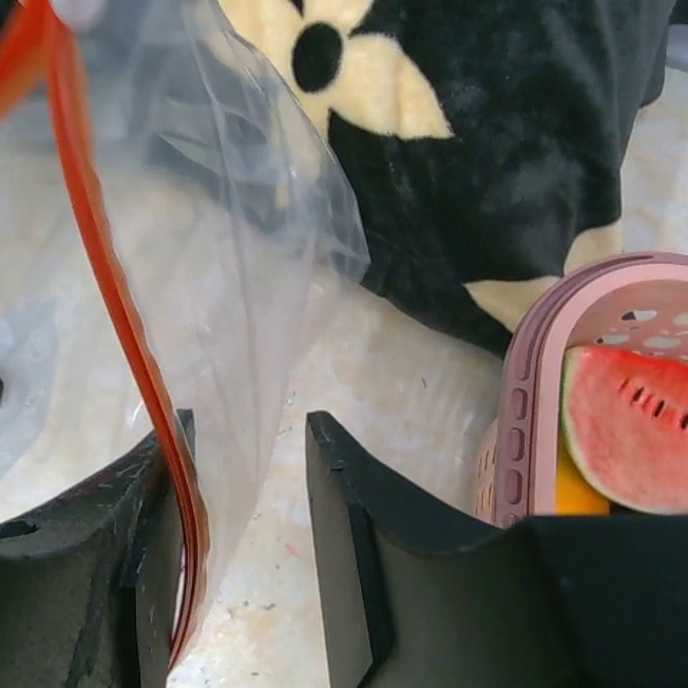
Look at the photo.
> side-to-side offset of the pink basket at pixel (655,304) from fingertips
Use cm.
right: 16.3
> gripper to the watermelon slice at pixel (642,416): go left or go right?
right
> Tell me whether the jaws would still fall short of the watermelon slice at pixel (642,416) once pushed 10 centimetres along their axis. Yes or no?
no
